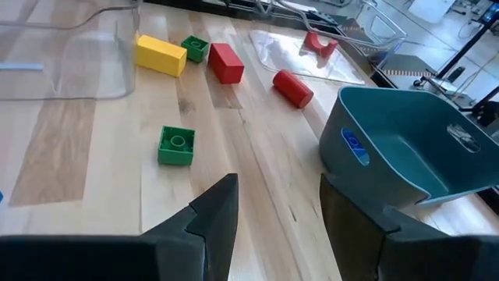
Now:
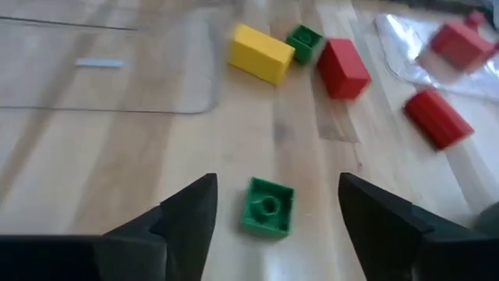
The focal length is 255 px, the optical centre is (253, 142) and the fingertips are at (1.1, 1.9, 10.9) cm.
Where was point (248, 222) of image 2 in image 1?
[163, 150]
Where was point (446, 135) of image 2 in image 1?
[298, 97]
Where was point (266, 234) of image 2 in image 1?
[178, 159]
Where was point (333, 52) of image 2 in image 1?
[215, 51]
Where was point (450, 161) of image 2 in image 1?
[304, 115]
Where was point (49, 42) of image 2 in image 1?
out of view
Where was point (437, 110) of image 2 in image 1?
[289, 82]
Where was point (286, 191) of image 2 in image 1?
[189, 132]
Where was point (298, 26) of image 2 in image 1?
[188, 36]
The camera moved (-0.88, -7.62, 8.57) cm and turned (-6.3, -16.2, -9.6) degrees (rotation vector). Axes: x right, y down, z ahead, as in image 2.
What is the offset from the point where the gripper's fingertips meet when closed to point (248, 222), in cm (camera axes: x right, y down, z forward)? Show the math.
Match in image 1: (163, 150)
Lens distortion: small
With the camera's turn undone = (163, 150) rotated by (6.3, 16.2, 9.6) degrees = (240, 114)
Disparity in y = 114 − 222 = -108 px
Pixels from centre = 114 − 142 = -28 px
Depth = (focal length × move down − pixels from centre × move ahead) / disparity = (255 × (-7.62) − (-28) × 8.57) / (-108) = (-1943.1 − (-239.96)) / (-108) = -1703.14 / (-108) = 15.8 cm
Right of the camera = (x − centre x) × depth / focal length = (248 − 253) × 15.8 / 255 = -0.3 cm
Down from the camera = (y − centre y) × depth / focal length = (222 − 142) × 15.8 / 255 = 5.0 cm
Offset = (right, down, depth) − fingertips = (-0.3, 5.0, 15.8) − (1.1, 1.9, 10.9) = (-1.4, 3.1, 4.9) cm
If I closed now, would that point be between the fingertips? no
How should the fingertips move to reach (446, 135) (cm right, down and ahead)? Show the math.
Match in image 1: (298, 97)
Lens distortion: small
With the camera's turn undone = (298, 97) rotated by (6.3, 16.2, 9.6) degrees = (391, 77)
Disparity in y = 77 − 135 = -58 px
Pixels from centre = 77 − 142 = -65 px
Depth = (focal length × move down − pixels from centre × move ahead) / disparity = (255 × (-7.62) − (-65) × 8.57) / (-58) = (-1943.1 − (-557.05)) / (-58) = -1386.05 / (-58) = 23.9 cm
Right of the camera ≈ 18.4 cm
Down from the camera ≈ -0.7 cm
Offset = (right, down, depth) − fingertips = (18.4, -0.7, 23.9) − (1.1, 1.9, 10.9) = (17.3, -2.6, 13.0) cm
If I closed now, would that point be between the fingertips? no
